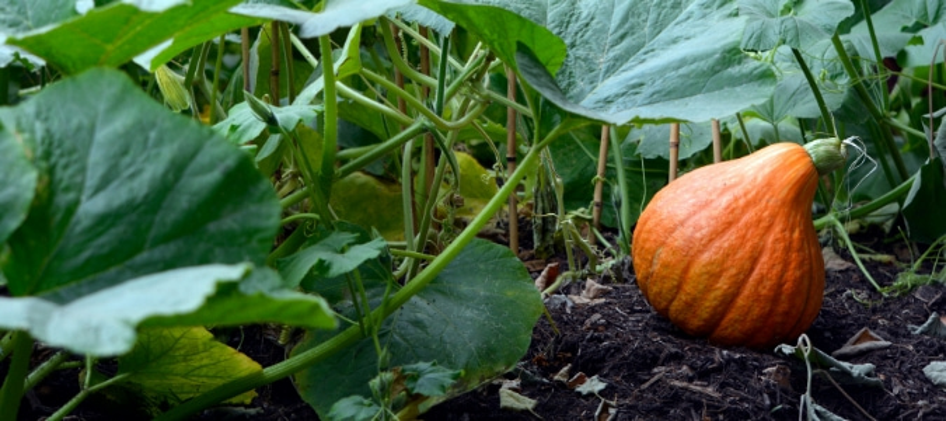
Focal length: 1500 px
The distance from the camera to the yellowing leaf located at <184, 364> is 4.6 ft.
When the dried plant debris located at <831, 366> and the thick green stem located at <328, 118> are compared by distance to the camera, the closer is the thick green stem.
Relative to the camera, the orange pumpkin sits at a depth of 5.5 ft.
